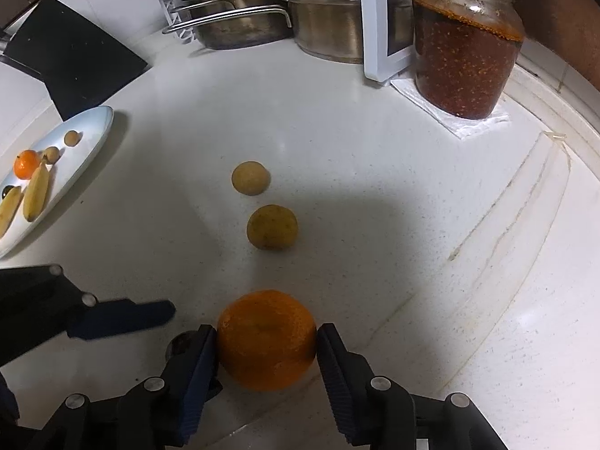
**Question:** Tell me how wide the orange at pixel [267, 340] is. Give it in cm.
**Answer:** 4.1

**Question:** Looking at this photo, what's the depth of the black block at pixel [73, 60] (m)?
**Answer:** 0.259

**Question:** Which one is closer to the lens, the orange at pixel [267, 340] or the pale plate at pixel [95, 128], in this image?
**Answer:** orange

